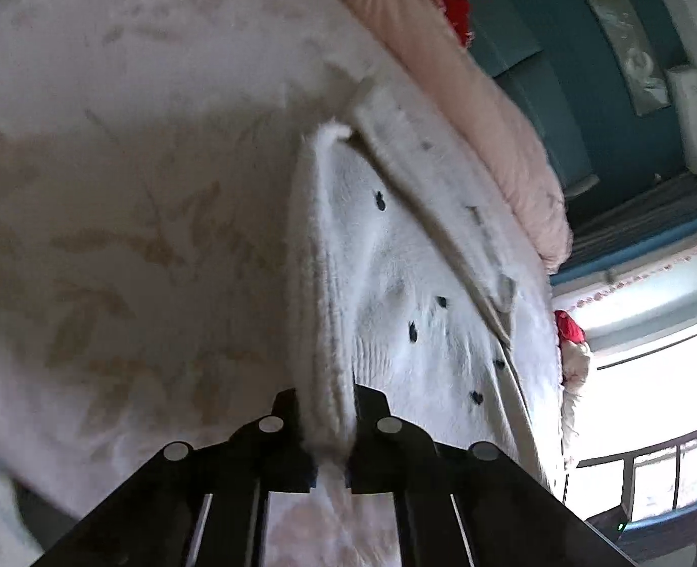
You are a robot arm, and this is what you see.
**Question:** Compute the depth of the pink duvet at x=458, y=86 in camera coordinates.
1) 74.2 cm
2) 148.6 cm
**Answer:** 1)

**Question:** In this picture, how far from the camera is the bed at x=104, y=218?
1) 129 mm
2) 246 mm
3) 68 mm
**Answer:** 1)

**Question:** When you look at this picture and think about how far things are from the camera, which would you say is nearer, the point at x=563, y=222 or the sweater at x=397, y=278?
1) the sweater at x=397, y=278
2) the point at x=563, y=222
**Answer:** 1)

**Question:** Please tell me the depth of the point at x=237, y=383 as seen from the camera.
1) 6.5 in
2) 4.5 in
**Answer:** 1)

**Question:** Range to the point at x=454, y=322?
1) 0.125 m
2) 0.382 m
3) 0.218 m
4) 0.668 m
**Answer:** 2)

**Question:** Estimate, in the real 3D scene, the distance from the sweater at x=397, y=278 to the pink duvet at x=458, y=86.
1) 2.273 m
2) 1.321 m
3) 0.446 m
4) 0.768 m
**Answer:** 4)

